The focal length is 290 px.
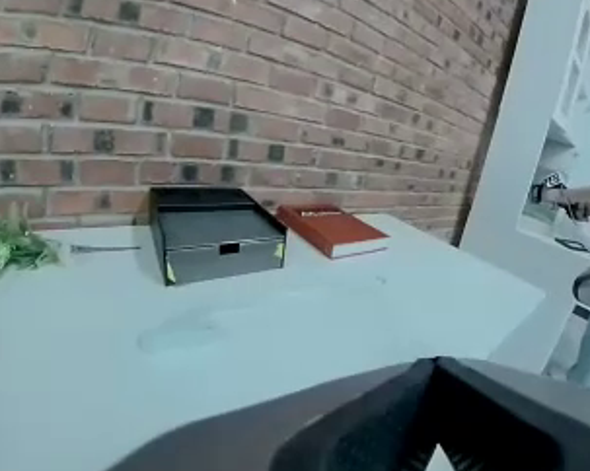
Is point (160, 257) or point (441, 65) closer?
point (160, 257)

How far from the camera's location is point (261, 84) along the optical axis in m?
0.66

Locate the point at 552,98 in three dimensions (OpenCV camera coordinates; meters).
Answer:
(0.964, -0.564, 0.773)

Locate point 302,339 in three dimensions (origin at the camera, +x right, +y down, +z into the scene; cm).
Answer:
(0.5, 13.8, 40.0)

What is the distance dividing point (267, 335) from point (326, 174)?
21.27 inches

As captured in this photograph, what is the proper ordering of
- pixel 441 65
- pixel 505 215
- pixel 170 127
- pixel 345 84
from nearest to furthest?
pixel 170 127 < pixel 345 84 < pixel 441 65 < pixel 505 215

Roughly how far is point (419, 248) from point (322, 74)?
0.52 meters

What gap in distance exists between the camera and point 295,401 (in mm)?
88

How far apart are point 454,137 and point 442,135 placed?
0.09m

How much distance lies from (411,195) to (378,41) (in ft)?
1.86

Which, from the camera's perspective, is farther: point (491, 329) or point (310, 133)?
point (310, 133)

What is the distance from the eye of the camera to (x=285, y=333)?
0.41m

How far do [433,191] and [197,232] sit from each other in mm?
928

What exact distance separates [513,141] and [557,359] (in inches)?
51.57

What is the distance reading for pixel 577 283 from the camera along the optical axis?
6.94 inches

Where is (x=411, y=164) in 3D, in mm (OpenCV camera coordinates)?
(403, -258, 977)

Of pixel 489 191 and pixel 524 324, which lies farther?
pixel 489 191

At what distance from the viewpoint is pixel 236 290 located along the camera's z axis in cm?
49.4

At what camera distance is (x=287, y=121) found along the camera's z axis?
28.40 inches

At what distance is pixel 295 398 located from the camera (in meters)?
0.09

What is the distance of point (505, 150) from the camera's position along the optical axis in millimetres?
985

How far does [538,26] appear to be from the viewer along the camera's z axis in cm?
76.3

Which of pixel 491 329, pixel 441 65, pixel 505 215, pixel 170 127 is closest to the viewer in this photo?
pixel 491 329
